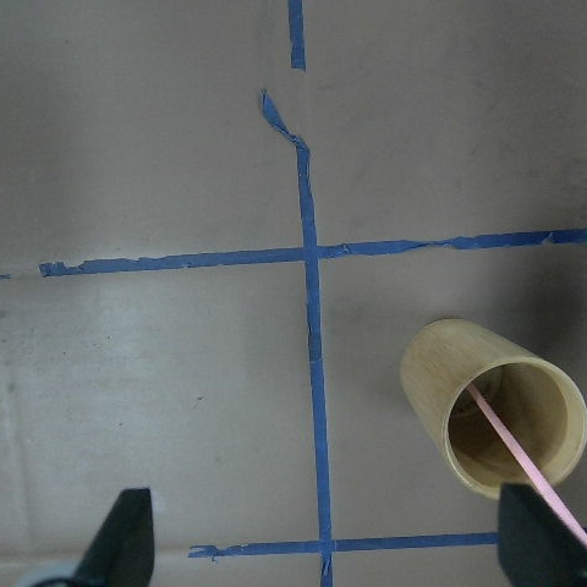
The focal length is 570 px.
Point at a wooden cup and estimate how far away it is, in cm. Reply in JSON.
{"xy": [537, 400], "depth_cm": 36.3}
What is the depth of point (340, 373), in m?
0.439
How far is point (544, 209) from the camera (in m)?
0.419
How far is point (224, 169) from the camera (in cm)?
42.2
